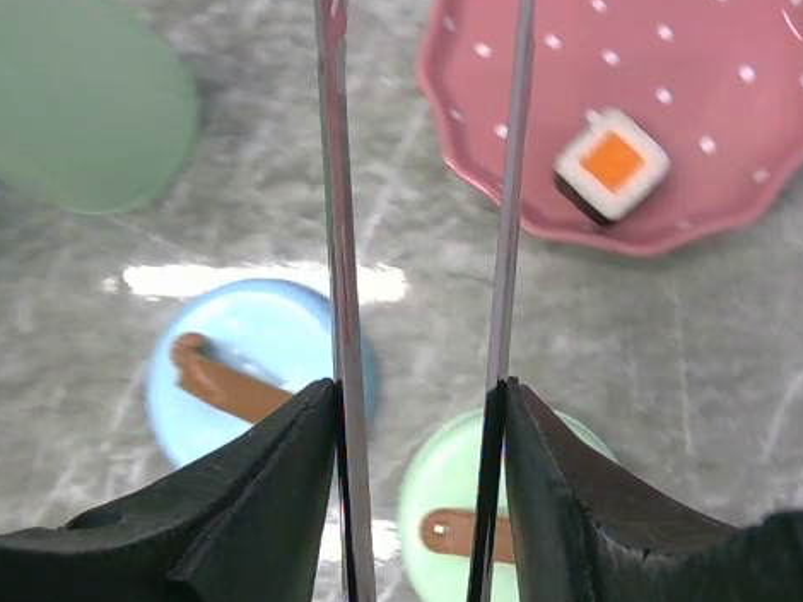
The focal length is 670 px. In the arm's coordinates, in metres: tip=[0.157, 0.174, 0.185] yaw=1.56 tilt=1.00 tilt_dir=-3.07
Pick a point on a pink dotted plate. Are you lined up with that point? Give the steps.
Pink dotted plate: at (689, 21)
Going straight down, the gripper lands at: (481, 399)
Offset right in the picture ≈ 0.104 m
Offset up in the picture ≈ 0.185 m
Picture right, in the arm's axes = (cos(yaw), sin(yaw)) = (cos(1.56), sin(1.56)) = (0.011, 1.000)
Picture up, in the arm's axes = (-sin(yaw), cos(yaw)) = (-1.000, 0.011)
Move = offset right * picture right + offset up * picture up = 0.104 * (0.011, 1.000) + 0.185 * (-1.000, 0.011) = (-0.184, 0.106) m
Target = tip + move = (0.157, 0.174) + (-0.184, 0.106) = (-0.027, 0.280) m
Length of the move = sqrt((-0.184)^2 + 0.106^2) = 0.212 m
Lined up (within 0.02 m)? 0.212 >= 0.02, so no
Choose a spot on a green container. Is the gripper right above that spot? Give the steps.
Green container: at (24, 74)
Going straight down, the gripper lands at: (481, 399)
Offset right in the picture ≈ -0.159 m
Offset up in the picture ≈ 0.119 m
Picture right, in the arm's axes = (cos(yaw), sin(yaw)) = (cos(1.56), sin(1.56)) = (0.011, 1.000)
Picture up, in the arm's axes = (-sin(yaw), cos(yaw)) = (-1.000, 0.011)
Move = offset right * picture right + offset up * picture up = -0.159 * (0.011, 1.000) + 0.119 * (-1.000, 0.011) = (-0.121, -0.158) m
Target = tip + move = (0.157, 0.174) + (-0.121, -0.158) = (0.036, 0.016) m
Length of the move = sqrt((-0.121)^2 + (-0.158)^2) = 0.199 m
Lined up (within 0.02 m)? 0.199 >= 0.02, so no
